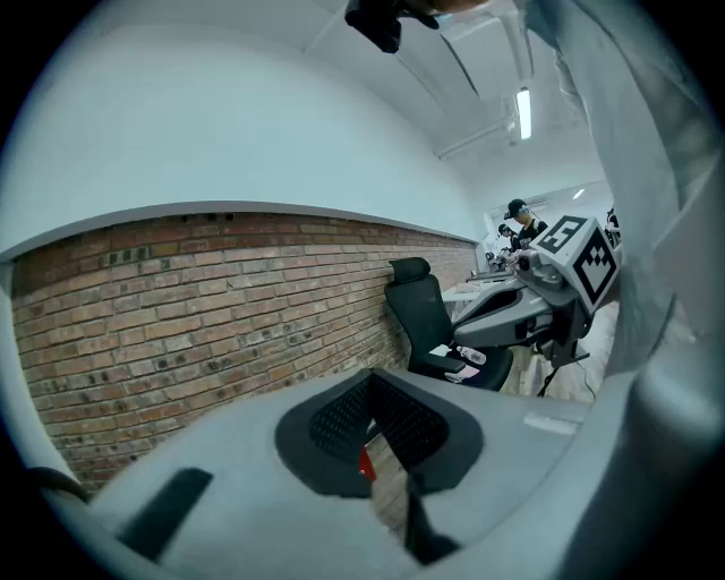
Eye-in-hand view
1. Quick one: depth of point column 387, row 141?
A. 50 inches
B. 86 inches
A.
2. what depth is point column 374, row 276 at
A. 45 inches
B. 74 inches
A.
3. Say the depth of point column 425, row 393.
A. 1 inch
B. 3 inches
B.
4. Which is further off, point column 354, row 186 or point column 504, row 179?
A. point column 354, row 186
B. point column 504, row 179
B.
